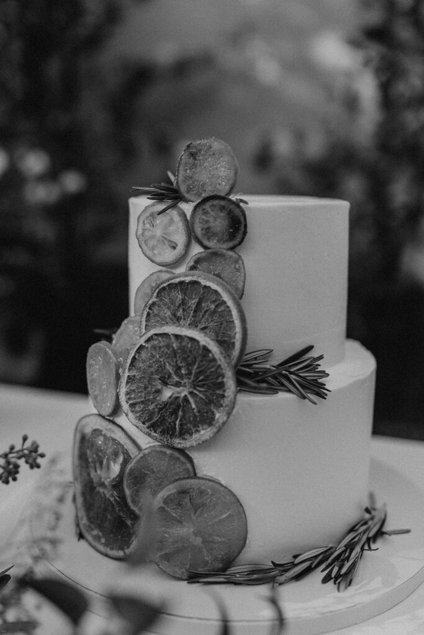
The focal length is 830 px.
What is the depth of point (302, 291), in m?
0.564
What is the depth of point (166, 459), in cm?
54.0
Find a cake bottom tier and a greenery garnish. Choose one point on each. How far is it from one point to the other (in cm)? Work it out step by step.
Cake bottom tier: at (296, 460), depth ≈ 55.7 cm
Greenery garnish: at (313, 559), depth ≈ 55.8 cm
Offset across the image ≈ 6.7 cm
Depth offset = 55.8 − 55.7 = 0.1 cm
Straight-line distance = √(offset across the image² + depth offset²) = √(6.7² + 0.1²) = 6.7 cm
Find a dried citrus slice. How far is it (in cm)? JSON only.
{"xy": [103, 485], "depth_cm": 57.1}
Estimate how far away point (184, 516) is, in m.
0.535
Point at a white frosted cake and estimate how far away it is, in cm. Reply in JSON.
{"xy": [252, 426], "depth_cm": 54.4}
